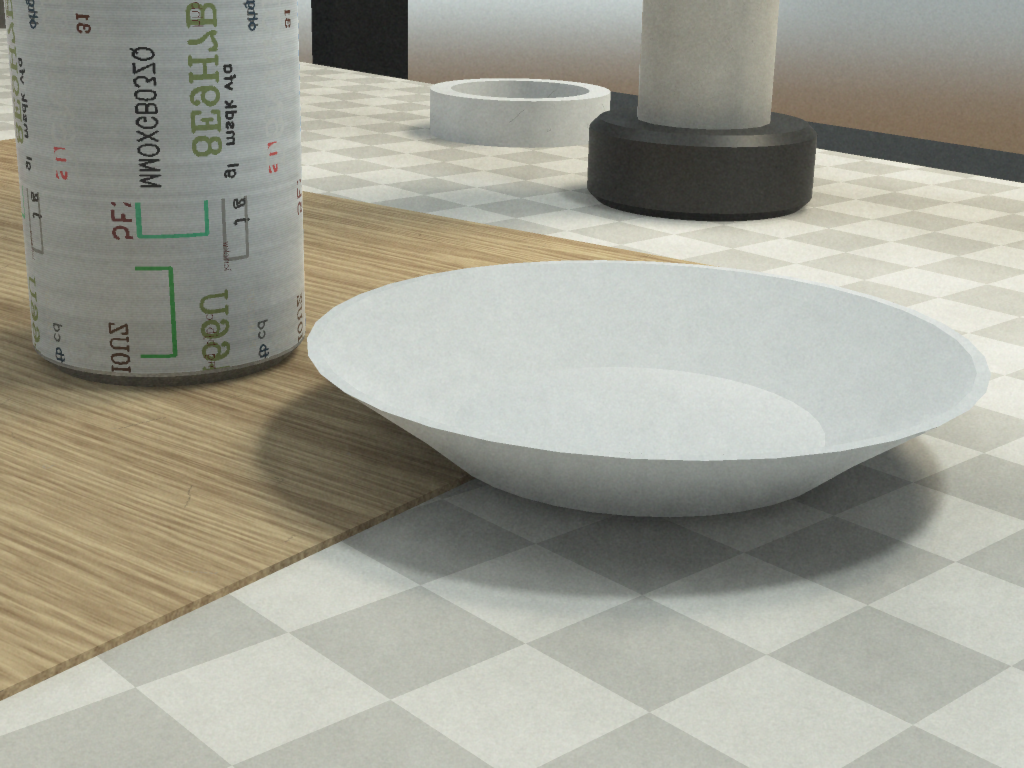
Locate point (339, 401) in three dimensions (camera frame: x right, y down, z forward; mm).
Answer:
(-44, 4, 374)

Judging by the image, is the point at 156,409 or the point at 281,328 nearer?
the point at 156,409

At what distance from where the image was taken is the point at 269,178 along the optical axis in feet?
1.242

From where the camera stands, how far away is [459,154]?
742 millimetres

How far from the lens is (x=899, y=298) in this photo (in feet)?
1.609

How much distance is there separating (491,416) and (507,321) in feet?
0.164

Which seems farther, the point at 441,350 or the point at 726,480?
the point at 441,350

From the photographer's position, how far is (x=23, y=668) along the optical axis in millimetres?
243

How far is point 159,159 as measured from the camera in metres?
0.360

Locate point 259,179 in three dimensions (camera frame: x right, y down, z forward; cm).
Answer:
(-6.4, -5.2, 37.5)

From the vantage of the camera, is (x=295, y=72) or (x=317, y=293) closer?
(x=295, y=72)

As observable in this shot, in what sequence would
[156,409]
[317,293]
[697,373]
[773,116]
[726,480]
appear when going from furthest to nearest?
[773,116]
[317,293]
[697,373]
[156,409]
[726,480]

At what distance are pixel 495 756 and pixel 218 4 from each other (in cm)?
20.9

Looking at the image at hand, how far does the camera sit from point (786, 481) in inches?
11.60

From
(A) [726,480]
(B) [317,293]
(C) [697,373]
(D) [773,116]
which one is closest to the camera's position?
(A) [726,480]

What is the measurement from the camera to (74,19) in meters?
0.350

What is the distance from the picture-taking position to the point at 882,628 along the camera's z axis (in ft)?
0.876

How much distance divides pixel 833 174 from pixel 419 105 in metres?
0.300

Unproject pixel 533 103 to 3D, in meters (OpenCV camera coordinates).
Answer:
(0.011, -0.145, 0.759)

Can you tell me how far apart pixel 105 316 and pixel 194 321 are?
0.073ft

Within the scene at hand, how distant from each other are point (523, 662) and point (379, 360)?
0.396ft

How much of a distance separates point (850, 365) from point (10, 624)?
0.211 meters

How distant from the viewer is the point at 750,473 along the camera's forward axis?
282 millimetres
